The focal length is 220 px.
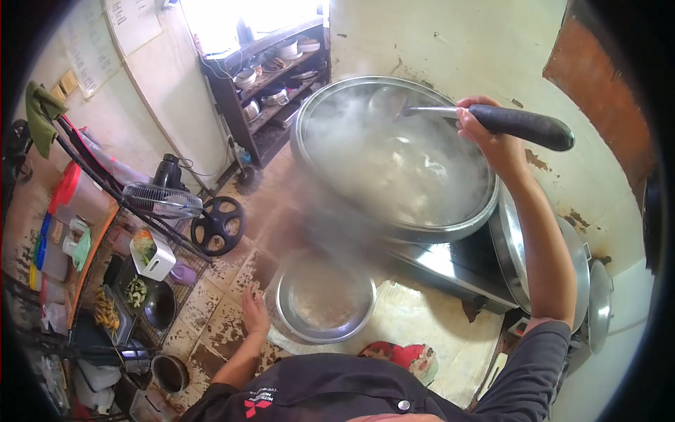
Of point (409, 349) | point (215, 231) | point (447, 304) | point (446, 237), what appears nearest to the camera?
point (446, 237)

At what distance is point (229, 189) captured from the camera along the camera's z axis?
1.754 meters

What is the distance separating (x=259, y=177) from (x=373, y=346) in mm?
1669

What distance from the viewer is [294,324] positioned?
50.6 centimetres

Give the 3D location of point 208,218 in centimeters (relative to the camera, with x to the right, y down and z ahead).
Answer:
(-94.4, -0.6, 150.1)

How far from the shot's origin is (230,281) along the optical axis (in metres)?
1.384

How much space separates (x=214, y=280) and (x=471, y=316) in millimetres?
1547

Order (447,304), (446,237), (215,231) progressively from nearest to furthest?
(446,237)
(447,304)
(215,231)

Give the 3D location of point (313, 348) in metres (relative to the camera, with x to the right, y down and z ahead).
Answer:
(-0.044, 0.345, 0.504)

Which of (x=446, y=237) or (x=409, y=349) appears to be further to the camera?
(x=409, y=349)

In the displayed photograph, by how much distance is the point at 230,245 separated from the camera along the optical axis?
1.500 metres

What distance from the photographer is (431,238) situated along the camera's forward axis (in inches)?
12.62

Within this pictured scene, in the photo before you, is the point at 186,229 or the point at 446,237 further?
the point at 186,229

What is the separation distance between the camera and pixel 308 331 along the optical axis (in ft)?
1.607

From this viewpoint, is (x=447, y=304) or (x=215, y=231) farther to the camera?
(x=215, y=231)

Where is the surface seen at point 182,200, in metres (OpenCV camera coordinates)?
(-0.854, -0.113, 1.049)

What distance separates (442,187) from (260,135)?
1.761m

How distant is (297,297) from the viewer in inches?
22.05

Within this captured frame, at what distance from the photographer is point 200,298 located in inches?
51.87

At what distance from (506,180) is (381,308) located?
0.466 m

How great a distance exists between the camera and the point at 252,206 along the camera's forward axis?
70.25 inches

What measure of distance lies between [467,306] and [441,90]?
2.149 feet

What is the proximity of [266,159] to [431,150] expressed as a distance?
1.539 m
